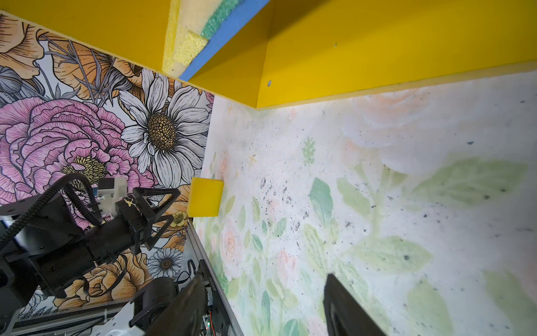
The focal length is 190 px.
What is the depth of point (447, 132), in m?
0.134
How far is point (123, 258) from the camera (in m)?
0.618
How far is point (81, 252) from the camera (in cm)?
27.7
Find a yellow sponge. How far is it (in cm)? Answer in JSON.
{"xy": [205, 188], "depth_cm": 43.6}
